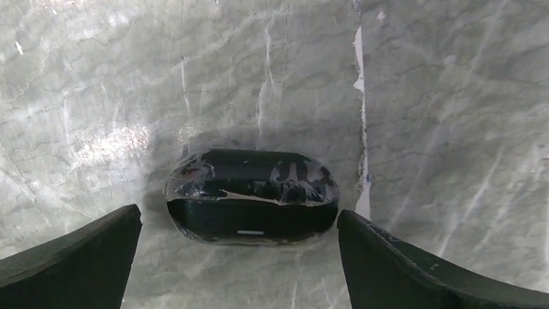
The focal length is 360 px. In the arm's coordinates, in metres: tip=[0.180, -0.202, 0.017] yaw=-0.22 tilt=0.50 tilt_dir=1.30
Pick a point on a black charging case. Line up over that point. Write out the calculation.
Black charging case: at (252, 193)
Where the gripper would land: (238, 215)
Error right in the picture ≈ 0.005 m
Error up in the picture ≈ 0.018 m
Picture right, in the arm's axes = (cos(yaw), sin(yaw)) = (cos(-0.22), sin(-0.22)) = (0.976, -0.218)
Picture up, in the arm's axes = (-sin(yaw), cos(yaw)) = (0.218, 0.976)
Move = error right × picture right + error up × picture up = 0.005 × (0.976, -0.218) + 0.018 × (0.218, 0.976) = (0.009, 0.016) m
New position = tip + move = (0.180, -0.202) + (0.009, 0.016) = (0.189, -0.186) m
Distance to move = √(0.009² + 0.016²) = 0.018 m
Already lined up (within 0.02 m)? 0.018 < 0.02, so yes
